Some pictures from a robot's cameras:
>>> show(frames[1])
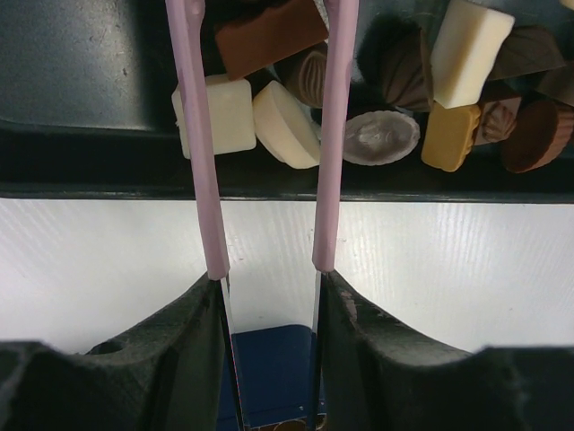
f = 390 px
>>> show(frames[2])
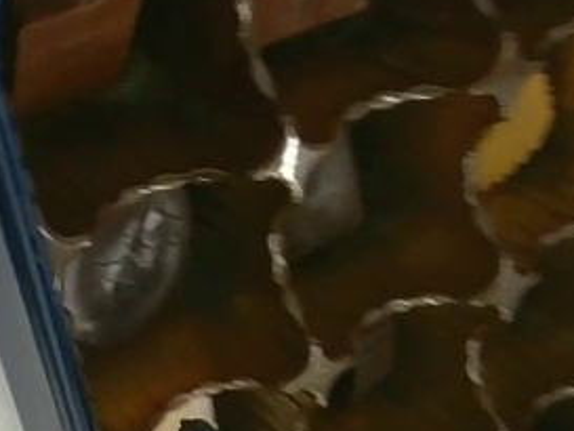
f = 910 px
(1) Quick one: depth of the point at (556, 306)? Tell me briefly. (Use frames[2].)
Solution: Depth: 231 mm.
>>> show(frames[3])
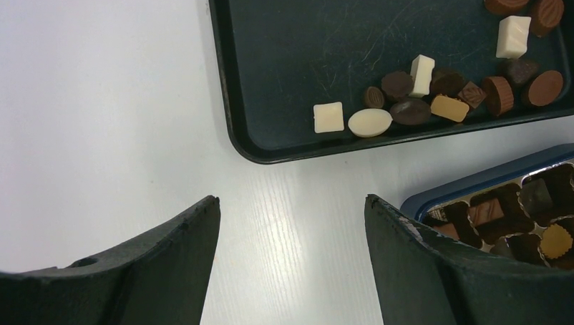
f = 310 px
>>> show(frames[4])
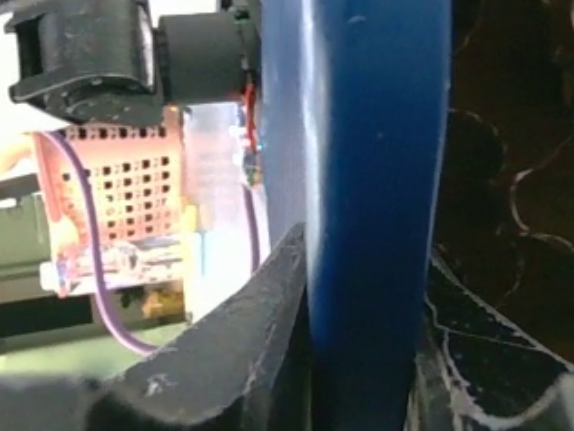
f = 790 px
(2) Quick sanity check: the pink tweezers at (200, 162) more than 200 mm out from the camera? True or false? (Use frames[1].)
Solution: false
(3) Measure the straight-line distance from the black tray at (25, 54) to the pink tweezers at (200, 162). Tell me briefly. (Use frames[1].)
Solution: Roughly 76 mm in a straight line.
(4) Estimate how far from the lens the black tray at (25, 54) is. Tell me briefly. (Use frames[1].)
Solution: 125 mm, roughly.
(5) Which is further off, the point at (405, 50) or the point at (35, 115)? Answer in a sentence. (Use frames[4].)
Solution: The point at (35, 115) is further away.
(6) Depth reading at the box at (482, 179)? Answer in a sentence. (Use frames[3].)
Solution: I'd estimate 254 mm.
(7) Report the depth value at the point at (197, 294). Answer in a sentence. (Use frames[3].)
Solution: That's 113 mm.
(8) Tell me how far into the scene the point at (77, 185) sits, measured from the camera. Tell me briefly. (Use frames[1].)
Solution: About 136 mm from the camera.
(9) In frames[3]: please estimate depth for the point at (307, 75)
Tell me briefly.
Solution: Looks like 313 mm.
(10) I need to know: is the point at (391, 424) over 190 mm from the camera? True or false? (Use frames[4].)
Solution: false
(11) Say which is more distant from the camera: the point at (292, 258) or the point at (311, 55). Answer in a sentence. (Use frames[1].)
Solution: The point at (292, 258) is farther.
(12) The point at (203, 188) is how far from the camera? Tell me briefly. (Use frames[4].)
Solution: Approximately 862 mm.
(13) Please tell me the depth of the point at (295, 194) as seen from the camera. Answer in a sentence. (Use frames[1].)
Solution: The camera is 159 mm from the point at (295, 194).
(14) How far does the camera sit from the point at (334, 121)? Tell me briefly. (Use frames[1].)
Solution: Around 103 mm.
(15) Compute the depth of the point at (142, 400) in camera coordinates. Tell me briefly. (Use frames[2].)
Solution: About 168 mm from the camera.
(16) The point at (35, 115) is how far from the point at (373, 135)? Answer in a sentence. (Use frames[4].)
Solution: That's roughly 460 mm.
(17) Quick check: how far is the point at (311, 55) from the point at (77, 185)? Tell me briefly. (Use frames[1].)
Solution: approx 94 mm
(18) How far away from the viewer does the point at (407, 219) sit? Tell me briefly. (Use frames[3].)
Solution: Roughly 106 mm from the viewpoint.
